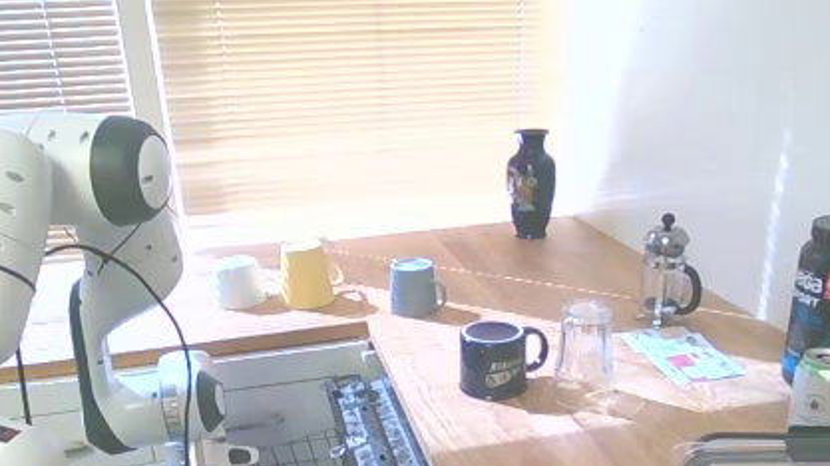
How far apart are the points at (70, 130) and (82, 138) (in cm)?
1.5
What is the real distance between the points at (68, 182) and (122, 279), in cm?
18.1
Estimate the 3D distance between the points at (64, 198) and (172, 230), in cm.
16.6
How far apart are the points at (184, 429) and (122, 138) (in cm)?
43.7
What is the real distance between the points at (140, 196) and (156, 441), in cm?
41.8
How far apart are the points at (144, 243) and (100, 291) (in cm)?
8.8
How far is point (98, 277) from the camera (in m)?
0.885
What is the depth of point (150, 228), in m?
0.853
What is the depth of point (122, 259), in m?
0.860
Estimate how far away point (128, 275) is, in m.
0.876
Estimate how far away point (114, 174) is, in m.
0.706
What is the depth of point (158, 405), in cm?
101.6
